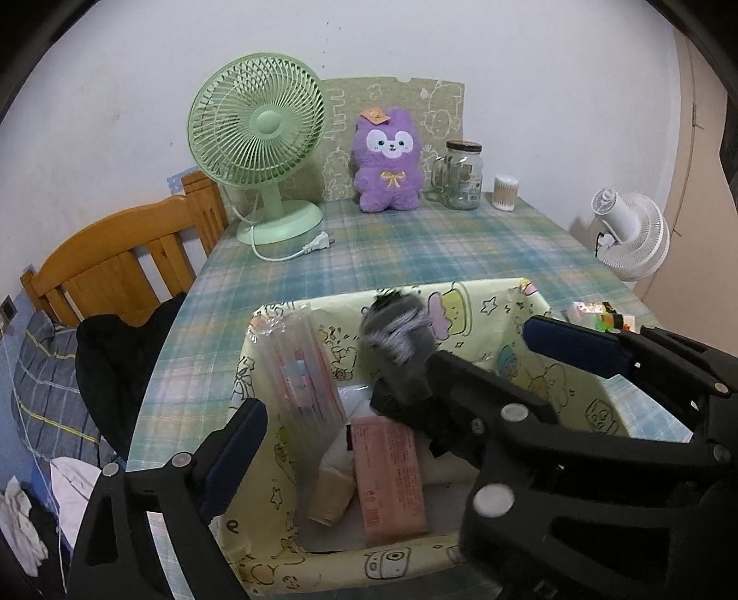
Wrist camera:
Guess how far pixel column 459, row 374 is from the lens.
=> 9.1cm
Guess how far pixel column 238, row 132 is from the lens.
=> 29.1cm
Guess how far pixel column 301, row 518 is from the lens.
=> 15.4cm
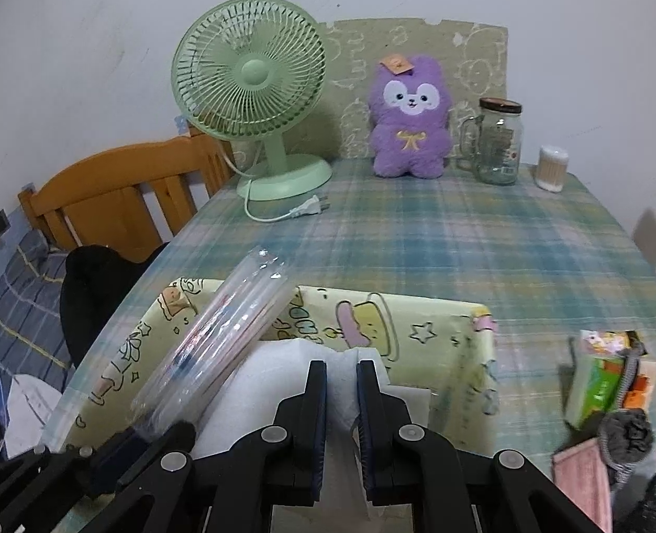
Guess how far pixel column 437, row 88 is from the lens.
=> 46.1cm
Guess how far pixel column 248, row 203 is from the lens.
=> 51.9cm
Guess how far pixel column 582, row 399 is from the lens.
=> 15.9cm
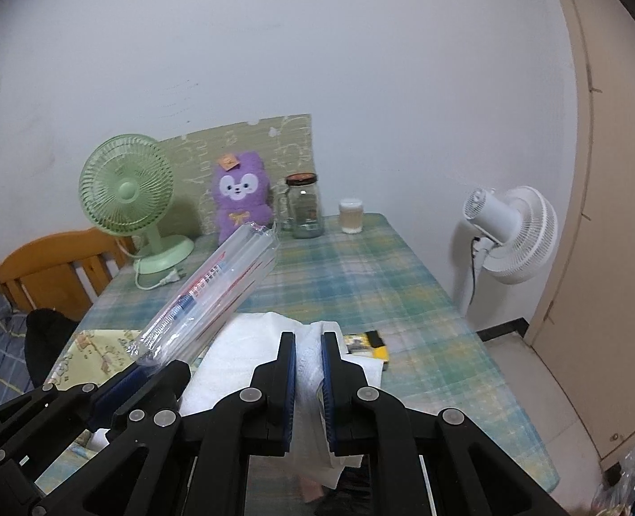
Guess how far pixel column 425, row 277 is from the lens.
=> 47.1cm
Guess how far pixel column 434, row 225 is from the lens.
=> 80.6cm
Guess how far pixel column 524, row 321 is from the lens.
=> 113.2cm
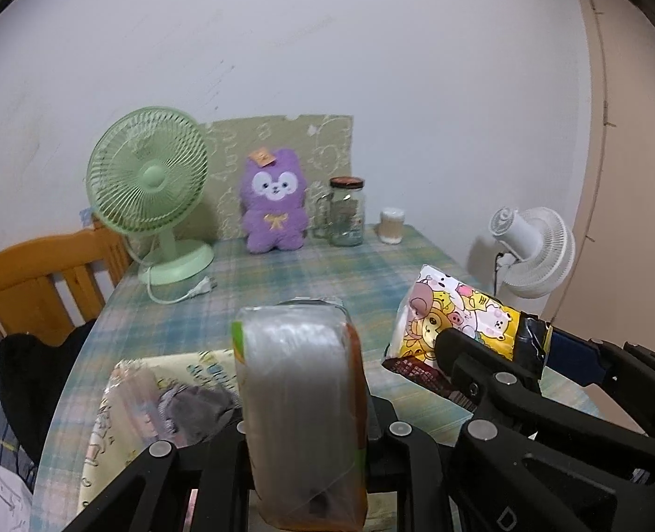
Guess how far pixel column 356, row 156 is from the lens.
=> 66.1cm
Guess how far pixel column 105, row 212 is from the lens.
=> 35.1cm
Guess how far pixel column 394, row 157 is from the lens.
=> 68.4cm
